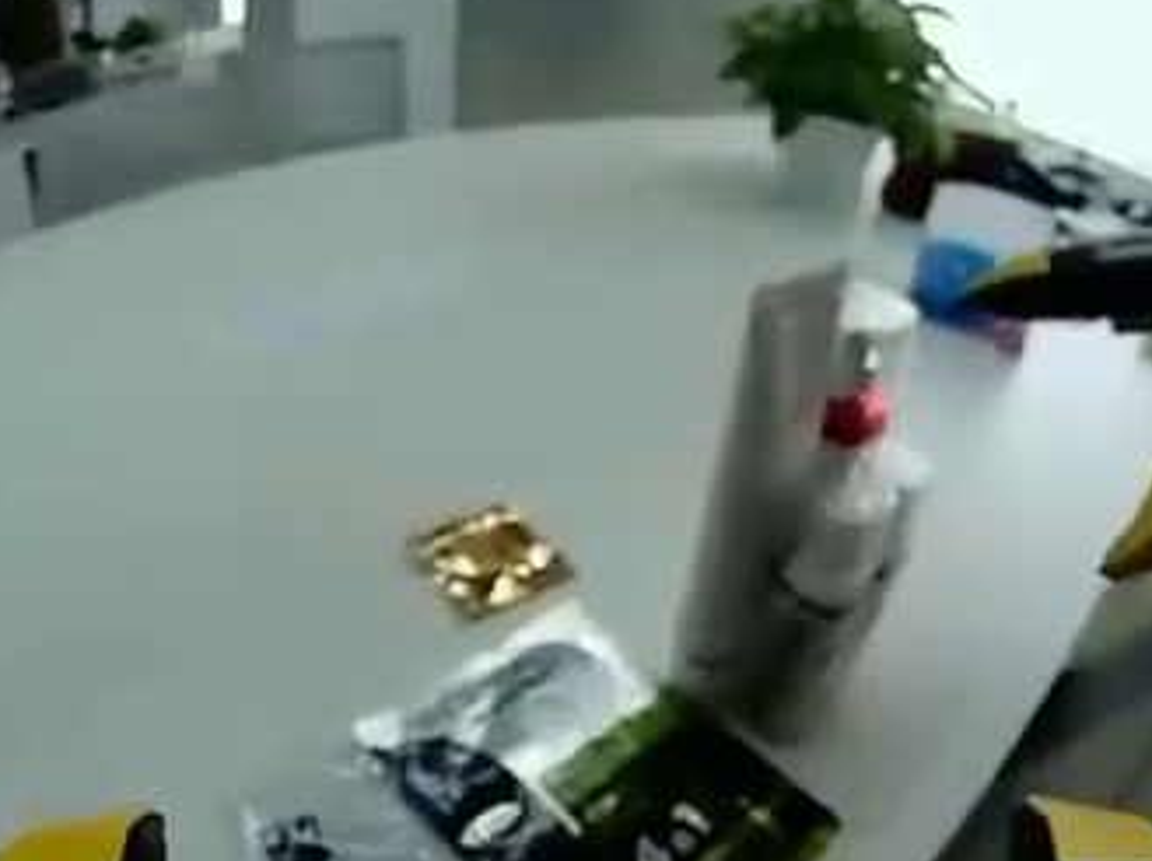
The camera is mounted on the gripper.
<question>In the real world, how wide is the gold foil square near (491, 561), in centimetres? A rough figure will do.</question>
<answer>6 cm.</answer>
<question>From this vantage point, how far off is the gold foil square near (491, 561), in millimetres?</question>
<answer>363 mm.</answer>
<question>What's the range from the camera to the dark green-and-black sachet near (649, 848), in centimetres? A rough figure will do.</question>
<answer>25 cm.</answer>
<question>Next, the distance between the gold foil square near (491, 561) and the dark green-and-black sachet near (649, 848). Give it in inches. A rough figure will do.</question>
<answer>6 in.</answer>
